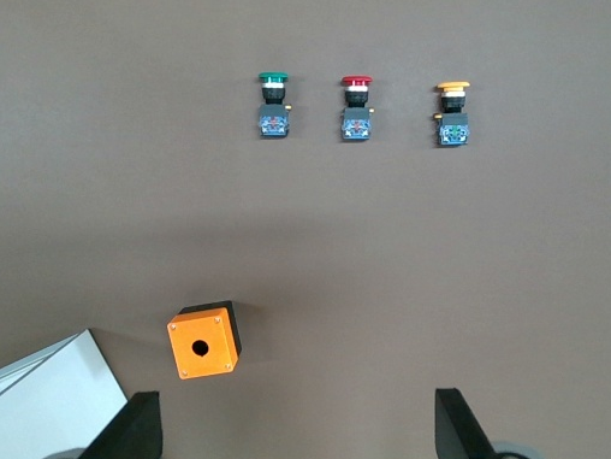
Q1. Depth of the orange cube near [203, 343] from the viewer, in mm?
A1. 614 mm

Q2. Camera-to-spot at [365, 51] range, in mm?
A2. 590 mm

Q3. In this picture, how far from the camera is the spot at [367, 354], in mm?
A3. 660 mm

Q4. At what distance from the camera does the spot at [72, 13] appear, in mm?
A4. 606 mm

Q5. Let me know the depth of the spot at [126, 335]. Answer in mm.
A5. 676 mm

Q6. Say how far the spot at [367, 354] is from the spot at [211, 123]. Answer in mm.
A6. 384 mm

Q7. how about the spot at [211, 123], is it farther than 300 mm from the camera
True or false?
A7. true

